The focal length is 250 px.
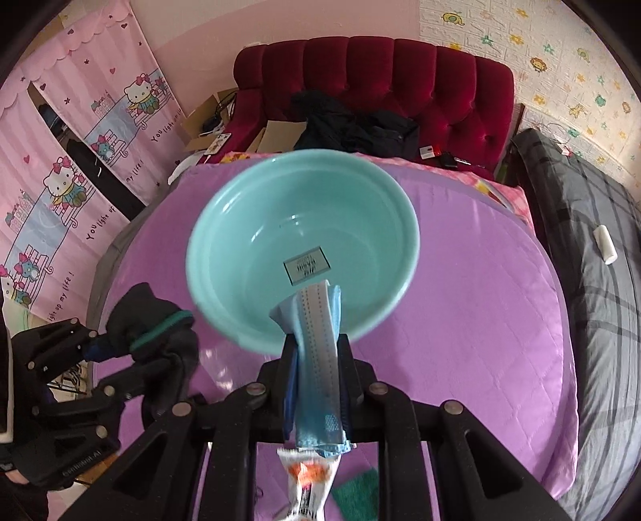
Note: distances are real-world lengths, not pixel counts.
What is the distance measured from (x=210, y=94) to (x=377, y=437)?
5.426 ft

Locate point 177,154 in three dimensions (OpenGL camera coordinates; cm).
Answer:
(-88.1, 78.0, -123.8)

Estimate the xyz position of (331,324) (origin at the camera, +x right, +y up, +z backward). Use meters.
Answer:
(0.007, -0.021, -0.111)

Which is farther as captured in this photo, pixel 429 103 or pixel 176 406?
pixel 429 103

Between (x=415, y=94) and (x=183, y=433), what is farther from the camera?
(x=415, y=94)

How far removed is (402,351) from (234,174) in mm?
444

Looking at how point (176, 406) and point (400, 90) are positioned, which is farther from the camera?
point (400, 90)

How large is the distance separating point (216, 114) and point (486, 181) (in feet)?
4.291

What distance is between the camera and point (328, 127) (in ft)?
2.530

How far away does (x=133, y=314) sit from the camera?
12.4 cm

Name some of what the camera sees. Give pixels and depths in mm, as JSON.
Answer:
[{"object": "folded blue mask", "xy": [317, 353], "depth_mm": 107}, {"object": "white wrapper", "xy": [307, 481], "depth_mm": 209}]

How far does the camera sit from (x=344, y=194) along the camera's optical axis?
335 millimetres

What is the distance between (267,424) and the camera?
0.220 feet

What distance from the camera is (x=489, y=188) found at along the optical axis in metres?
0.378

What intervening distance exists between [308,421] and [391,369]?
205 mm

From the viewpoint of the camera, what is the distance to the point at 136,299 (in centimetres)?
13.0

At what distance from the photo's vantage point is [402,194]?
26.0cm

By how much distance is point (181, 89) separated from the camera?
39.83 inches
